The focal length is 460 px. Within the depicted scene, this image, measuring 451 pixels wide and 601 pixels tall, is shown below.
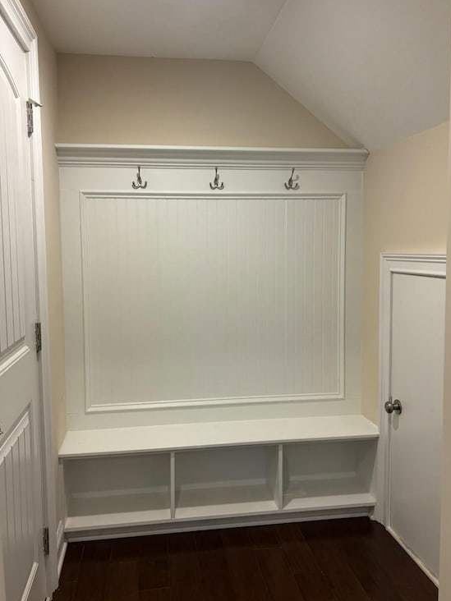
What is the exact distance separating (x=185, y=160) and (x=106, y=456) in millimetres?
1656

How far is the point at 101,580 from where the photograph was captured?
85.4 inches

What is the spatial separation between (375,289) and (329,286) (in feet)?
0.90

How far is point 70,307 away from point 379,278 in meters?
1.72

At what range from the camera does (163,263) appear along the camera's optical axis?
260cm

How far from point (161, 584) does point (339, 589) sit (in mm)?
822

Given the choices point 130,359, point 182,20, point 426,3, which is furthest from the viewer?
point 130,359

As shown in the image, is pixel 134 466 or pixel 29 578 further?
pixel 134 466

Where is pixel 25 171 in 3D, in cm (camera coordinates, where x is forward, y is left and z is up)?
(180, 79, 51)

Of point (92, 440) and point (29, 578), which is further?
point (92, 440)

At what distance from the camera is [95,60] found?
8.06 ft

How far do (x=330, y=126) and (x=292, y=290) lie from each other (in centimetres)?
97

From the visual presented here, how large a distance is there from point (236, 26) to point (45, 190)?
119 cm

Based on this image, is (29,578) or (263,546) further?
(263,546)

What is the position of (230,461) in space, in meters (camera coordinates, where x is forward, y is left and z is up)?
(2.74, -0.03, -0.96)

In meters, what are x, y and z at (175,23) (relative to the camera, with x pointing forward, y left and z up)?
(2.13, 0.23, 1.29)

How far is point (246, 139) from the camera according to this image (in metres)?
2.62

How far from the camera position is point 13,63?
1660mm

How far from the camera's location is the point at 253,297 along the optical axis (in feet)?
8.85

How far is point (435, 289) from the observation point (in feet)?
6.91

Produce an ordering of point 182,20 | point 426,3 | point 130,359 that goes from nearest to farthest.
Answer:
point 426,3, point 182,20, point 130,359

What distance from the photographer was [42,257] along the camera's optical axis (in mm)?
1938

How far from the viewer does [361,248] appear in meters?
2.76
